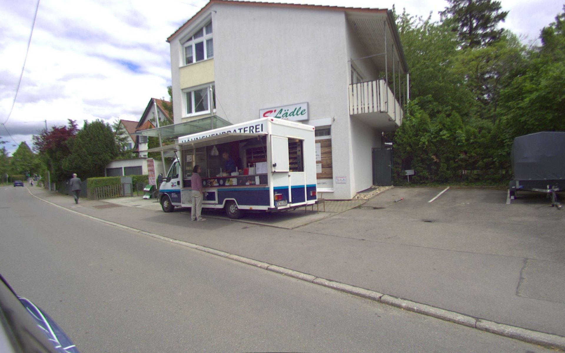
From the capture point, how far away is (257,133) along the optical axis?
7.93 m

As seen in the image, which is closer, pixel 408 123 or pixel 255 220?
pixel 255 220

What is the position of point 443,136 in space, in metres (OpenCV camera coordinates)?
(7.78, -1.79, 13.78)

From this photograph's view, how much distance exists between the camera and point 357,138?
43.6ft

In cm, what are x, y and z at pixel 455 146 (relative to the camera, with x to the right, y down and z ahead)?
(824, -132, 1361)

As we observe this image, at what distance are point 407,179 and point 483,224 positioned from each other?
9.21m

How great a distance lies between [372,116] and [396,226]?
7355 mm

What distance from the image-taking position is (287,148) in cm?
811

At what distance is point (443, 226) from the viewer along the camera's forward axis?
22.4ft

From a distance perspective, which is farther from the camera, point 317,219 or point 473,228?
point 317,219

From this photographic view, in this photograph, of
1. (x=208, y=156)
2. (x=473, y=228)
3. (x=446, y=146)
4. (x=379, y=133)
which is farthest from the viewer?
(x=379, y=133)

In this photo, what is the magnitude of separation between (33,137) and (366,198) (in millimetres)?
33905

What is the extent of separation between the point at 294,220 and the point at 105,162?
76.4 ft

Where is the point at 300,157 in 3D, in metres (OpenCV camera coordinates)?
(0.68, -0.54, 9.06)

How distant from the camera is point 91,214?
12686mm

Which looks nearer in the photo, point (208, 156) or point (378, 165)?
point (208, 156)

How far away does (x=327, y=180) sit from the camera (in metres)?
12.7

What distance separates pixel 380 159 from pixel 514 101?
6.16 meters

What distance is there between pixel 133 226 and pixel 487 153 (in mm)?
14477

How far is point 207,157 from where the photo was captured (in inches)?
403

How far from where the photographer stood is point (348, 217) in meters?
8.74

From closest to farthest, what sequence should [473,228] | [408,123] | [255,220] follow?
[473,228]
[255,220]
[408,123]

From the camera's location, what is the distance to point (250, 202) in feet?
26.7
